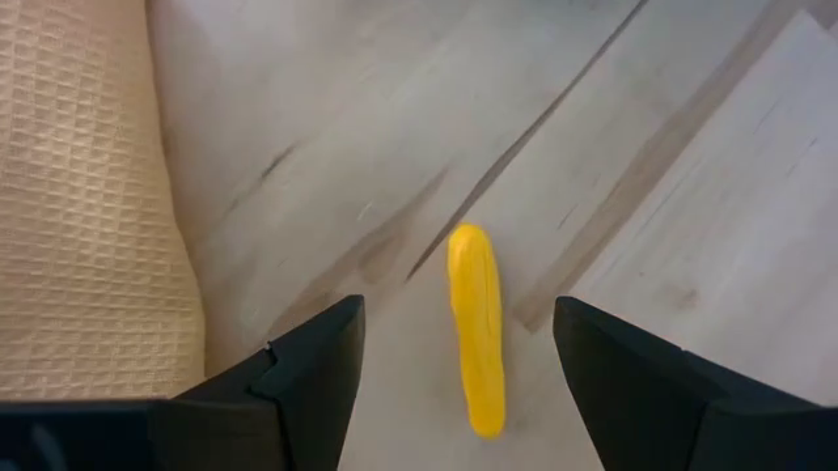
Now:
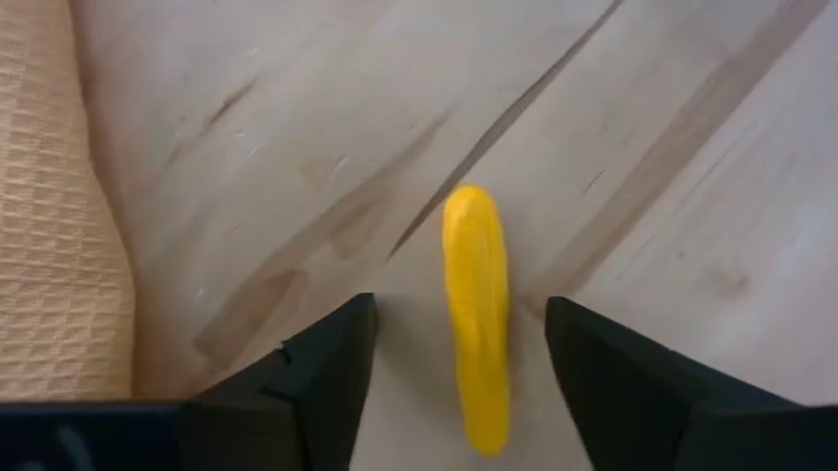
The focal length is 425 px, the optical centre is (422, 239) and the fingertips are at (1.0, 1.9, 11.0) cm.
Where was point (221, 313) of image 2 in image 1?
[271, 330]
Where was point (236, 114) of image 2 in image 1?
[282, 170]
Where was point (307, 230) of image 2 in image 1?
[339, 262]
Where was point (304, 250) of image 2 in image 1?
[337, 278]
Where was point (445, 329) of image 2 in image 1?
[452, 339]
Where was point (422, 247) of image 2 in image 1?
[432, 273]
